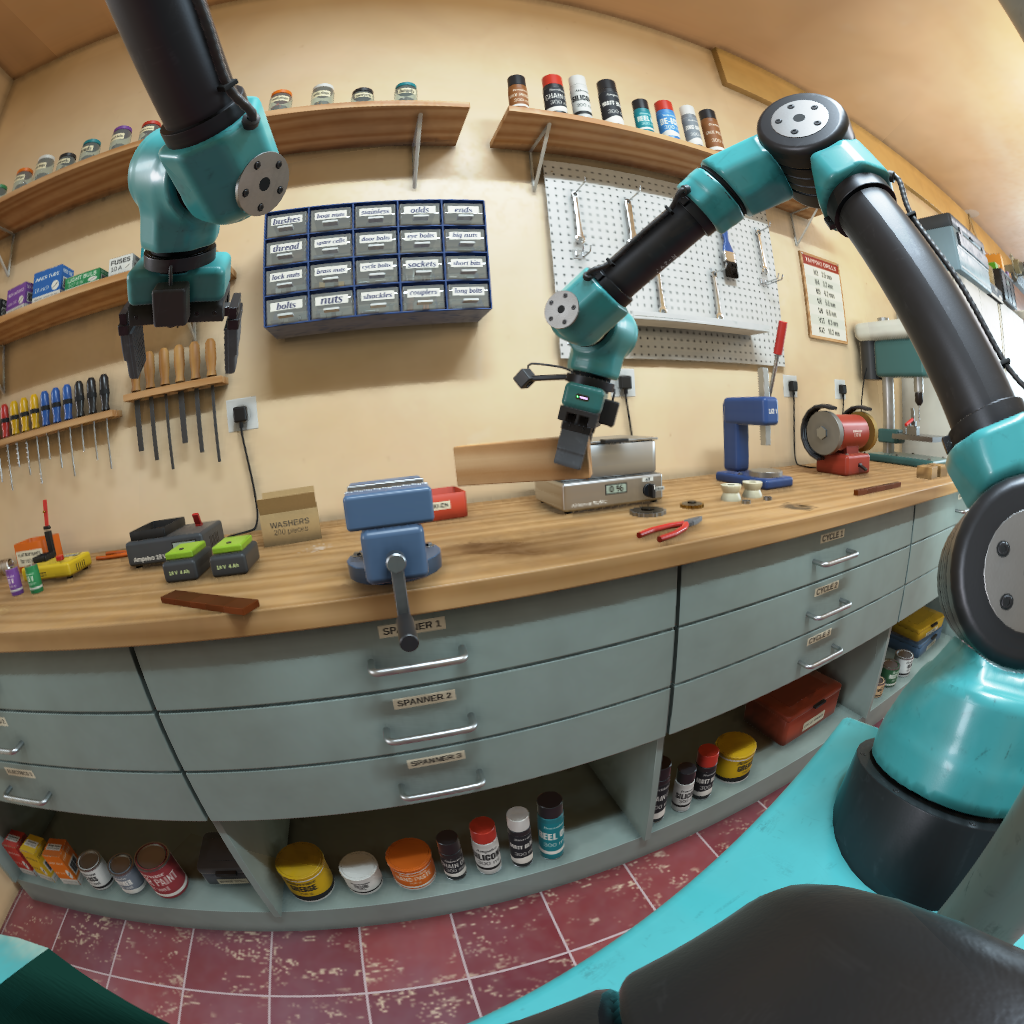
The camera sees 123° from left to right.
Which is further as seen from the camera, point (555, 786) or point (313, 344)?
point (555, 786)

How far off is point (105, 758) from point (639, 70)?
7.981 feet

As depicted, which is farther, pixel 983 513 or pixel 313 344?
pixel 313 344

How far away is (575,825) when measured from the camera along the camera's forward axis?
41.24 inches

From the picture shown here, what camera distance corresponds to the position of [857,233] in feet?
0.99

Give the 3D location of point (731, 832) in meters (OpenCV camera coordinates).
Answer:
(0.612, 0.894, 1.016)

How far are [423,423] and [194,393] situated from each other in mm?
618

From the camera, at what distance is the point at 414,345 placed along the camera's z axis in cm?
114.7

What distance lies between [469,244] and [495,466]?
24.84 inches

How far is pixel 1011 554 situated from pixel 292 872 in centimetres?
127.7

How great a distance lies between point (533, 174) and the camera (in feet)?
3.71

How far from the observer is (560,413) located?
2.042 ft

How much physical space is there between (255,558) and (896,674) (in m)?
2.06

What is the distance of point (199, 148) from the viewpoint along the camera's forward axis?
0.19 meters

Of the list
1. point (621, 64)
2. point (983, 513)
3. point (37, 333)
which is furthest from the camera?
point (621, 64)

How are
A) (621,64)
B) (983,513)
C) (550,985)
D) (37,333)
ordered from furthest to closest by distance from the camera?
(621,64)
(37,333)
(983,513)
(550,985)

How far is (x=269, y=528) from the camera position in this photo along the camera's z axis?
0.92 m

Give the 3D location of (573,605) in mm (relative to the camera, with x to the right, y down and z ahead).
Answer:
(98, 149, 742)

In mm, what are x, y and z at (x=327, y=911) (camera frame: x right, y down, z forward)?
(-429, 928, 769)

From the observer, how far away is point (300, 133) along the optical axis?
0.85 meters

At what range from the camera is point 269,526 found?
36.11 inches

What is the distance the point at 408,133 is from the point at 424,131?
43 millimetres

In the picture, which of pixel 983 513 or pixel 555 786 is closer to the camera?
pixel 983 513
